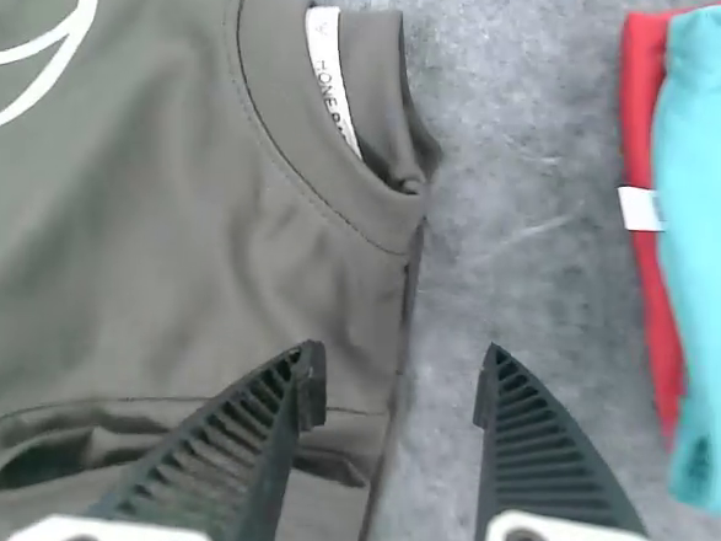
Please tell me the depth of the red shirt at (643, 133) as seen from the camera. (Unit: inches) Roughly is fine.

Maybe 7 inches.

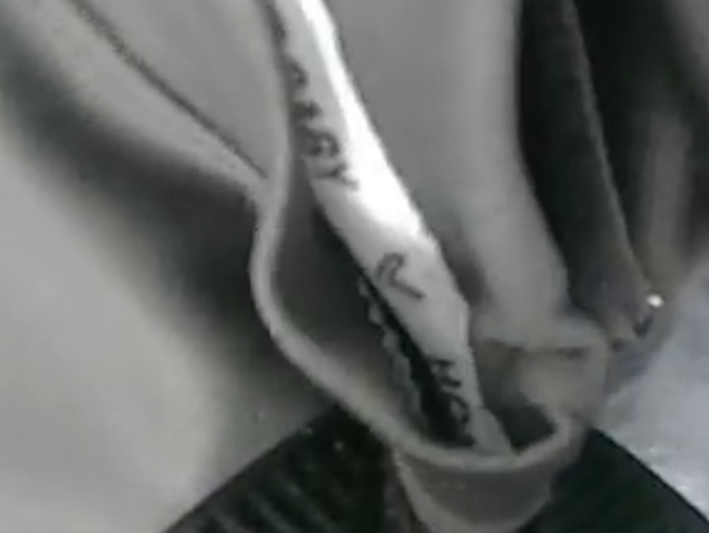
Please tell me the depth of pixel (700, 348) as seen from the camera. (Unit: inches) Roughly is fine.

Maybe 4 inches.

